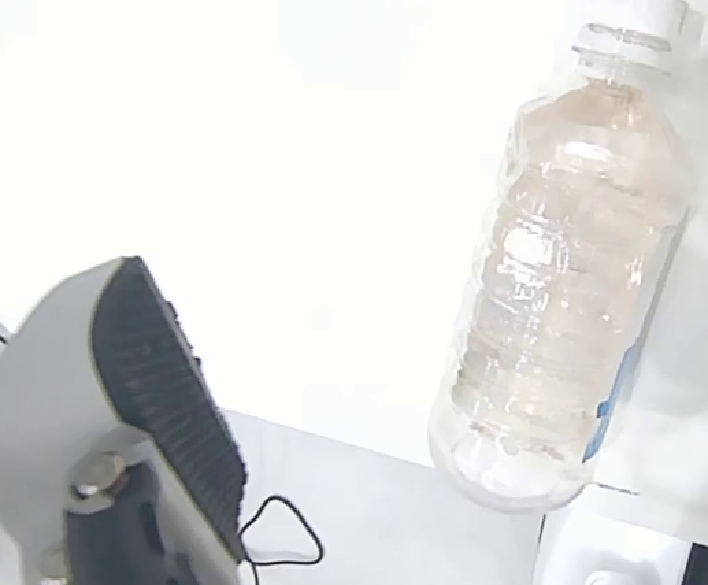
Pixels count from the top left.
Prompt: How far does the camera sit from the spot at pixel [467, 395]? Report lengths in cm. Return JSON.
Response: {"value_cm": 22.5}

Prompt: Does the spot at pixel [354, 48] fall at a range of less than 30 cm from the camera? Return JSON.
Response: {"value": true}

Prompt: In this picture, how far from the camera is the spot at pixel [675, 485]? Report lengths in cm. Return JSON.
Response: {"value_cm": 26.7}

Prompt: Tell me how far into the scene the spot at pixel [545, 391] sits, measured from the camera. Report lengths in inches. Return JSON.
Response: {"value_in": 8.3}

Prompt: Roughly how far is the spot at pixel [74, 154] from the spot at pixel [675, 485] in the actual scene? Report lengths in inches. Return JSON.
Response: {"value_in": 12.6}

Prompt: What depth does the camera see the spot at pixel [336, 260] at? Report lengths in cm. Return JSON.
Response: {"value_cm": 30.0}

